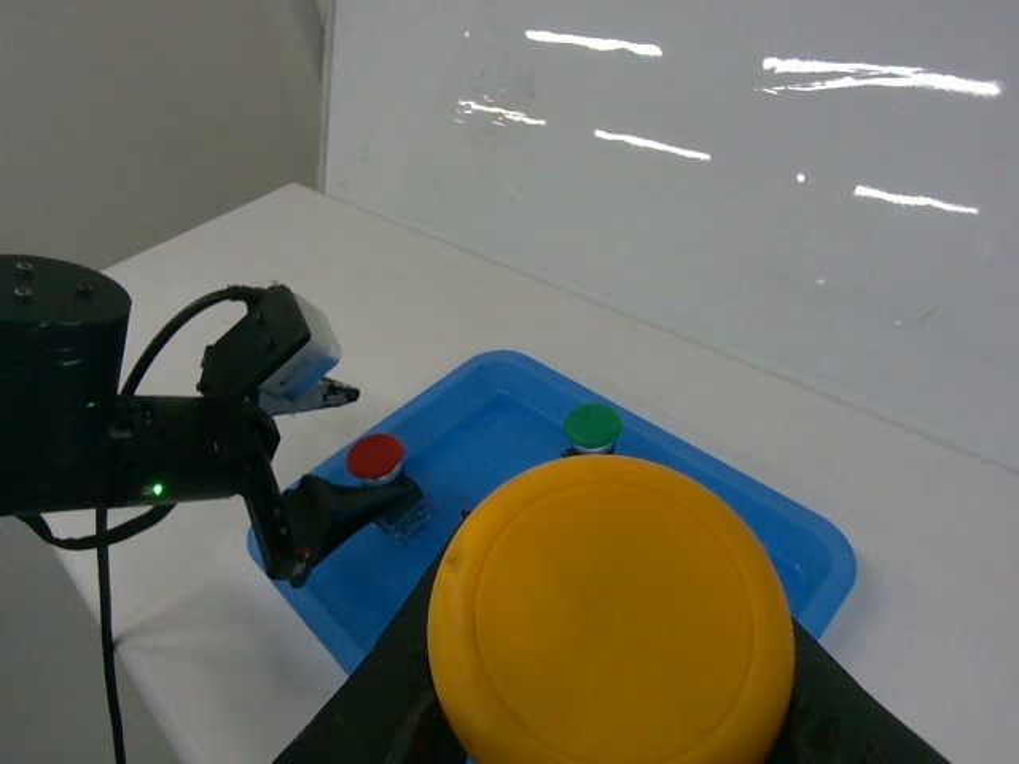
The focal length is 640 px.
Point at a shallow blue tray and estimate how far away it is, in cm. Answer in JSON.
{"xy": [486, 422], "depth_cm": 52.4}
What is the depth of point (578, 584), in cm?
6.8
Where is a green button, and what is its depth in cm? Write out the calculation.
Position in the image: (593, 425)
Endpoints: (564, 427), (621, 427)
Span in the image = 621 - 564 = 57 px
Real span ≈ 3.6 cm
Depth = focal length * real span / span in the image = 640 * 3.6 / 57 = 40.4 cm
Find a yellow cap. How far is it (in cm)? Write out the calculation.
Position in the image: (610, 627)
Endpoints: (430, 609), (787, 609)
Span in the image = 787 - 430 = 357 px
Real span ≈ 3.9 cm
Depth = focal length * real span / span in the image = 640 * 3.9 / 357 = 7.0 cm
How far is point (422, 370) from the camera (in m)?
0.590
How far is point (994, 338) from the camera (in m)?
0.441
